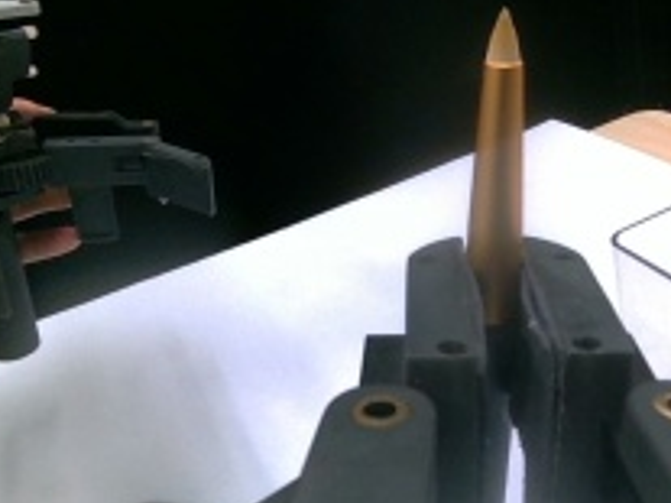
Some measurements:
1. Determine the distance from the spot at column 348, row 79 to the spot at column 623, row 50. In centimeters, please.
roughly 57.7 cm
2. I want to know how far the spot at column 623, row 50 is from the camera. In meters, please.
roughly 1.306 m
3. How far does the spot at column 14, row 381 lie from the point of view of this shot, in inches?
roughly 18.5 in
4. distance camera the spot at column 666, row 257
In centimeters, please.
roughly 23.6 cm
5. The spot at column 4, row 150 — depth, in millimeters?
roughly 311 mm
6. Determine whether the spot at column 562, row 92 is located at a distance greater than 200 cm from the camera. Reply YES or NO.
NO
